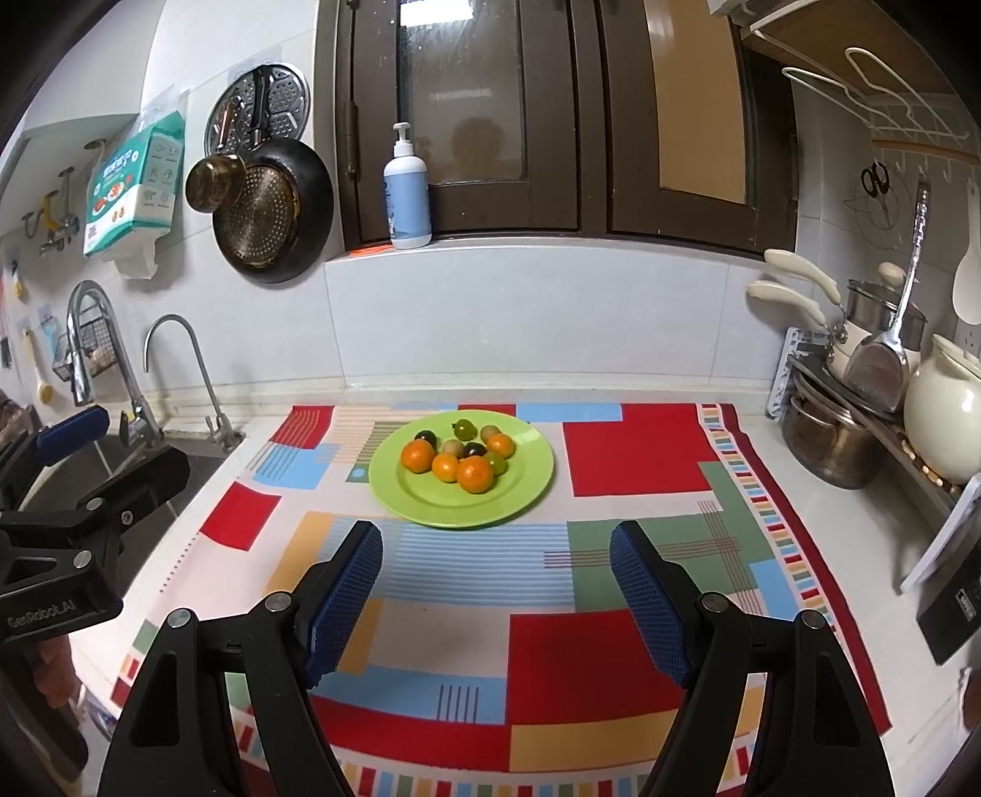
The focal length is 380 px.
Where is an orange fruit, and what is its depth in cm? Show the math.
Location: (474, 476)
Edge pixels: (476, 456), (476, 493)
Apparent size = 493 - 456 = 37 px
True size ~ 4.0 cm
Distance = focal length * true size / apparent size = 380 * 4.0 / 37 = 41.1 cm
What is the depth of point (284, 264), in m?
0.44
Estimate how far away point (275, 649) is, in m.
0.06
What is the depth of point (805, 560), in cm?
28.6
